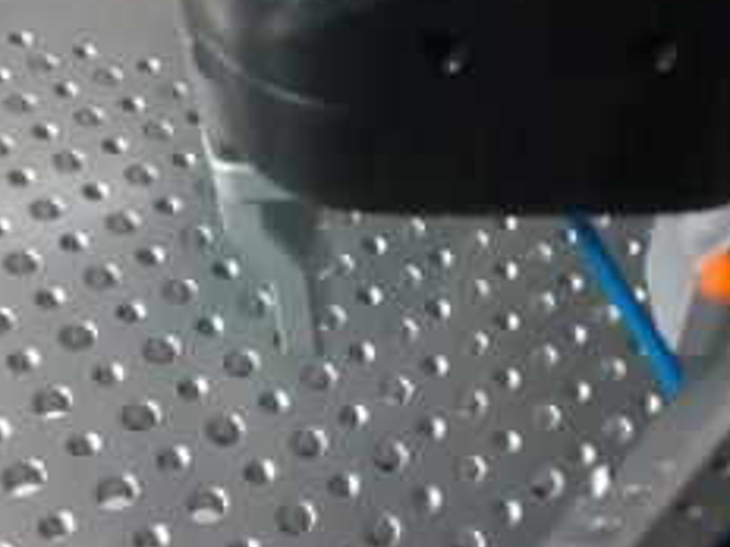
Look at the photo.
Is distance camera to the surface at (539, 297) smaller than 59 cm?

Yes.

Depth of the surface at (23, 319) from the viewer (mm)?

243 mm.

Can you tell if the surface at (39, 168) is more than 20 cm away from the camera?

Yes.

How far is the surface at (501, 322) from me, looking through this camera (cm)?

27.0 cm.

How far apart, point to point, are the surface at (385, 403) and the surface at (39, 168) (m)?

0.120 m.

